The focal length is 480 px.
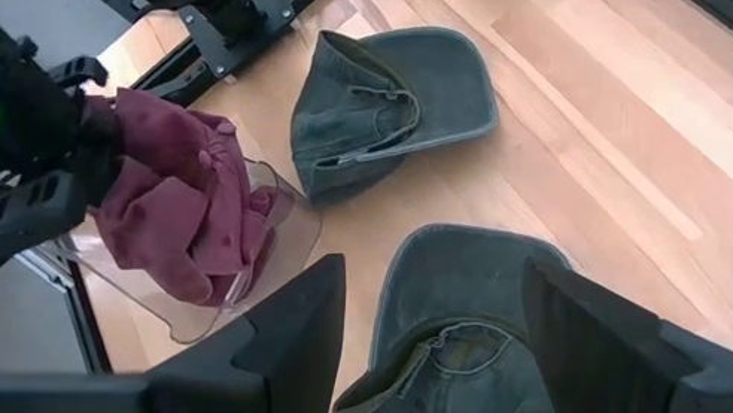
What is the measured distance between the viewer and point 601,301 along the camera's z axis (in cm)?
7.9

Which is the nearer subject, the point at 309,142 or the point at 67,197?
the point at 67,197

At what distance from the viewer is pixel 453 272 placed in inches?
16.30

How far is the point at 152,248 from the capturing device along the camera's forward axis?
0.38 metres

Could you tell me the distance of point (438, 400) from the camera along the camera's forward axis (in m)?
0.40

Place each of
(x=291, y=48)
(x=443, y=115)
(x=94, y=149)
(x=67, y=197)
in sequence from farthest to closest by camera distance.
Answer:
(x=291, y=48) > (x=443, y=115) > (x=94, y=149) > (x=67, y=197)

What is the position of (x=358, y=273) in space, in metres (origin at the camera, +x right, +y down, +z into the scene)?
(-0.007, 0.067, 0.486)

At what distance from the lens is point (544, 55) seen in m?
0.48

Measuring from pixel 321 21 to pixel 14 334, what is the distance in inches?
22.52

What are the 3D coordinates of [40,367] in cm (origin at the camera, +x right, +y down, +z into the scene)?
(-40.7, 20.2, 62.1)

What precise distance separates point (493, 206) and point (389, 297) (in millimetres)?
136

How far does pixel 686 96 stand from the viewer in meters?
0.42

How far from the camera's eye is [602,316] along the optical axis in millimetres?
73

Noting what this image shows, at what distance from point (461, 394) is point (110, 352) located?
42.0 cm

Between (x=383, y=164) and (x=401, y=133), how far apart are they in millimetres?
36

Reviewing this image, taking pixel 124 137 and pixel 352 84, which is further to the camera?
pixel 352 84

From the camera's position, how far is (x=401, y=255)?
1.352 ft

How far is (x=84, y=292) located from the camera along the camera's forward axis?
0.62 meters

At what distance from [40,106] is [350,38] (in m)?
0.35

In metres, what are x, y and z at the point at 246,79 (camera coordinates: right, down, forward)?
(-0.151, -0.161, 0.620)

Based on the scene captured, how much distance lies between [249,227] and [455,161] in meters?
0.21

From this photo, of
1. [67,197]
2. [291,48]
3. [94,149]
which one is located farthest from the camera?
[291,48]
